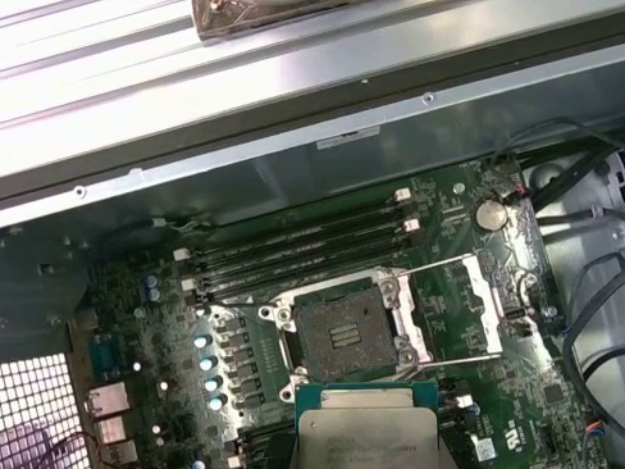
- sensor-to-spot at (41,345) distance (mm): 286
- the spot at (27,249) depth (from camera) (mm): 250
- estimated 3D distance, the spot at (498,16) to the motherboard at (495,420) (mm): 282
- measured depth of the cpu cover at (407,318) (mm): 321
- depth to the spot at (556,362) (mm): 319
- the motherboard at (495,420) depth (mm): 317
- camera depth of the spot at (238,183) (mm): 265
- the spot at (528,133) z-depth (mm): 317
